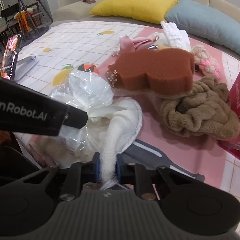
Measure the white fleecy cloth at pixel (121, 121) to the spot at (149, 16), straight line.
558 millimetres
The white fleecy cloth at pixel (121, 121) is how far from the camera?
138 millimetres
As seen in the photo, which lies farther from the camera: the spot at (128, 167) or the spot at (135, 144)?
The spot at (135, 144)
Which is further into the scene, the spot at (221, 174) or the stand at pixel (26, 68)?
The stand at pixel (26, 68)
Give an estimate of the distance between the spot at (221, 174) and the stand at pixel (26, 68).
494 millimetres
